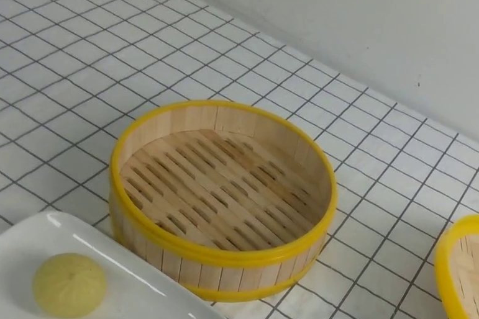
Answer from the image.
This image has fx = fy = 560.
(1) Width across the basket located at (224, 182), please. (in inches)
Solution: Approx. 8.9 inches
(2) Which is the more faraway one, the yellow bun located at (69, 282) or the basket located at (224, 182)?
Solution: The basket
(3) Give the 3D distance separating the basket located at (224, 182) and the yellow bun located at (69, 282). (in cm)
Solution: Approx. 19.9 centimetres
